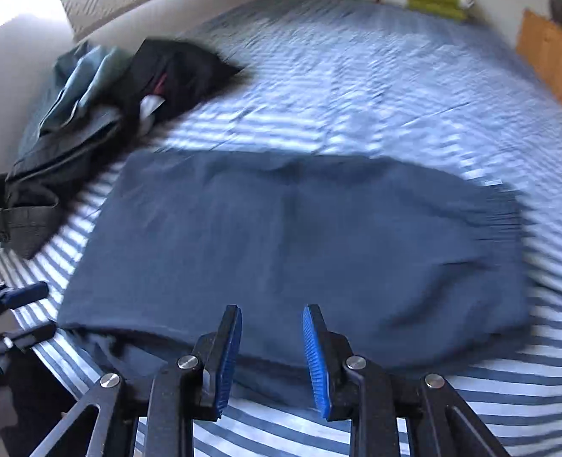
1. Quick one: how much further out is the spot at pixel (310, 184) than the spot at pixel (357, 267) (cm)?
It's 5.2 cm deeper.
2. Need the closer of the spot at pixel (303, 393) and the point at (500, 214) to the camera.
Looks like the spot at pixel (303, 393).
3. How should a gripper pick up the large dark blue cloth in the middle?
Pinch an edge and lift gently.
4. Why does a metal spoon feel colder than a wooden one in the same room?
Metal conducts heat away from your hand faster than wood does.
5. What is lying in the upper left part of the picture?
It is a rumpled pile of dark clothing or fabric.
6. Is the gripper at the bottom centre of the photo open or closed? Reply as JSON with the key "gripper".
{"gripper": "open"}
